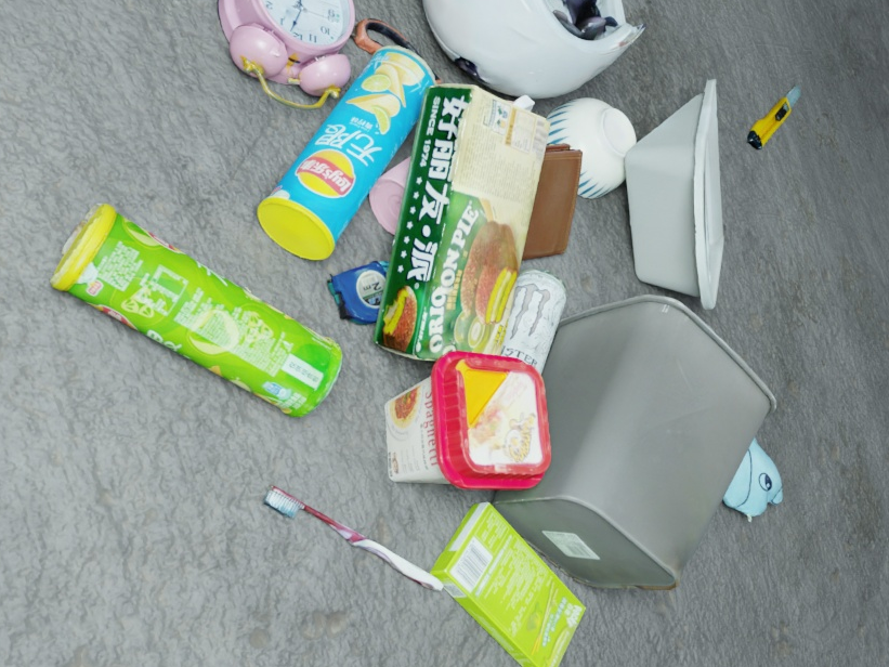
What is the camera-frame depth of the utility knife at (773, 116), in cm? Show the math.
Opposite edges: (798, 87), (750, 145)
Actual span parallel to the image plane ≈ 11.3 cm
Span in pixels = √((798 − 750)² + (145 − 87)²) = 75 px
Focal length ≈ 990 px
Distance from the camera = focal length × actual span ÷ span in pixels = 990 × 11.3 ÷ 75 = 149.2 cm
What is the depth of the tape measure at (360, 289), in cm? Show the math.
Opposite edges: (372, 261), (372, 324)
Actual span parallel to the image plane ≈ 5.7 cm
Span in pixels = 324 − 261 = 63 px
Distance from the camera = focal length × actual span ÷ span in pixels = 990 × 5.7 ÷ 63 = 89.6 cm
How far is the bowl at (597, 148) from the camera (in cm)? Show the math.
Opposite edges: (569, 101), (618, 187)
Actual span parallel to the image plane ≈ 11.5 cm
Span in pixels = √((618 − 569)² + (187 − 101)²) = 99 px
Distance from the camera = focal length × actual span ÷ span in pixels = 990 × 11.5 ÷ 99 = 115.0 cm
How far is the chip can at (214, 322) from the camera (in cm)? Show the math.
Opposite edges: (68, 237), (336, 381)
Actual span parallel to the image plane ≈ 23.4 cm
Span in pixels = √((336 − 68)² + (381 − 237)²) = 304 px
Distance from the camera = focal length × actual span ÷ span in pixels = 990 × 23.4 ÷ 304 = 76.2 cm
